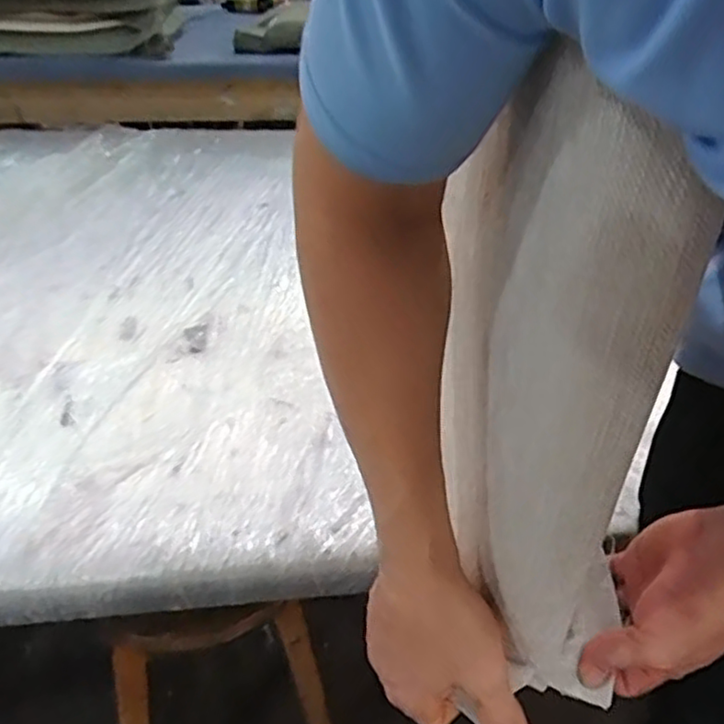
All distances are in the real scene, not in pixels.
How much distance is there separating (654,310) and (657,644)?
22.8cm

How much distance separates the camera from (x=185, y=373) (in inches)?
27.74

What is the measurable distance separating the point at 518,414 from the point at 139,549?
12.43 inches

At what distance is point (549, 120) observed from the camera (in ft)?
0.958

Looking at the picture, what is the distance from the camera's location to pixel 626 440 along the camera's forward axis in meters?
0.317

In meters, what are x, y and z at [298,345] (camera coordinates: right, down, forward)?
(-0.070, -0.019, 0.756)

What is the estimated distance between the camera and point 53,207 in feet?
3.504

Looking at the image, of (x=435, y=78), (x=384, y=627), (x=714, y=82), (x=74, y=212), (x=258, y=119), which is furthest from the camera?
(x=258, y=119)

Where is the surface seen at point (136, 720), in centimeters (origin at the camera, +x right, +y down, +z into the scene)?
(-24.2, 38.5, 73.0)

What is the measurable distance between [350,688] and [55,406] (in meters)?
0.641

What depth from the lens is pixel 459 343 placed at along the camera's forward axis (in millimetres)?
463

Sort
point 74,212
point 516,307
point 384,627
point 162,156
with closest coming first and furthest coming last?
point 516,307, point 384,627, point 74,212, point 162,156

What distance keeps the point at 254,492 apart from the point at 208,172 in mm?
816

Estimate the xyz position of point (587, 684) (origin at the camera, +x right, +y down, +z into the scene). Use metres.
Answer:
(0.150, 0.214, 0.443)

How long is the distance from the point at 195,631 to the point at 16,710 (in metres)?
0.615

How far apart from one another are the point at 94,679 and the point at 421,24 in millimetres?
1172

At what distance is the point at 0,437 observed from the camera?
61.8 centimetres

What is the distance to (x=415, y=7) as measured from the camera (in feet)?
0.860

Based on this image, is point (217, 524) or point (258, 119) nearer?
point (217, 524)

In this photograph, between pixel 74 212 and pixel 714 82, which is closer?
pixel 714 82

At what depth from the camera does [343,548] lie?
51.5 centimetres

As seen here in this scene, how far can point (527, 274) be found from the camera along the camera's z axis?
328 mm

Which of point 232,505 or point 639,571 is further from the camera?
point 232,505
